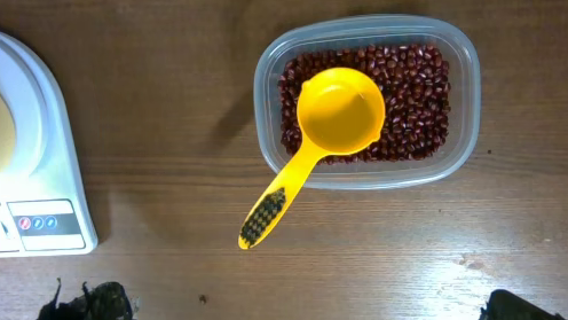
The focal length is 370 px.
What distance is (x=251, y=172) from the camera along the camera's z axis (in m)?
0.361

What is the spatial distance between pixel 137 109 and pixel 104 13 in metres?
0.090

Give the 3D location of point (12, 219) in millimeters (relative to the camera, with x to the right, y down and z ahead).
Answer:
(-270, 60, 385)

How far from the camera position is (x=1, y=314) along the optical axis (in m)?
0.436

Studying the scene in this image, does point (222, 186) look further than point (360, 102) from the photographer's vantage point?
Yes

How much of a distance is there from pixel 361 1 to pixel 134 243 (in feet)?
1.060

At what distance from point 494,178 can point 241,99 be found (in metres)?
0.245

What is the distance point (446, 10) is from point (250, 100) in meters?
0.187

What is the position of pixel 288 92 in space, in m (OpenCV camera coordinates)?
(0.004, -0.054, 0.300)

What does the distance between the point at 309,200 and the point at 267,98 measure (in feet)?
0.402

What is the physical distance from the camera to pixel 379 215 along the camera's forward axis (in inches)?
13.82

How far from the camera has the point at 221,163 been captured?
36.3 centimetres

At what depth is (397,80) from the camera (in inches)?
11.25

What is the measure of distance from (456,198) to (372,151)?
0.105 metres

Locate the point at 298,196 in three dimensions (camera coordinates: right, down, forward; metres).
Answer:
(0.015, 0.035, 0.359)

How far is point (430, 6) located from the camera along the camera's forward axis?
0.310 m

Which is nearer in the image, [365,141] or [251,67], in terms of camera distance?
[365,141]

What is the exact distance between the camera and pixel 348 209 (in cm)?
35.4

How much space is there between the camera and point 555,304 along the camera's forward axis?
34.3cm

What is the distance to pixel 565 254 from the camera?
1.090ft

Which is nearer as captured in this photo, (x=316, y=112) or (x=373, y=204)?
(x=316, y=112)

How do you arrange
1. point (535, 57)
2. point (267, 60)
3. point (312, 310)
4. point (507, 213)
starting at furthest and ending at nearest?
1. point (312, 310)
2. point (507, 213)
3. point (535, 57)
4. point (267, 60)

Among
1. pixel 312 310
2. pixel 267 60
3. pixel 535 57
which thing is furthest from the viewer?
pixel 312 310
